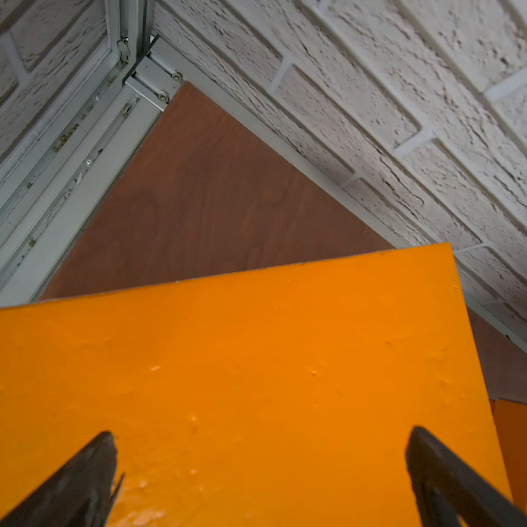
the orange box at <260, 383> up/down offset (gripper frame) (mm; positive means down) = 46
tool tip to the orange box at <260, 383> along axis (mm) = 66
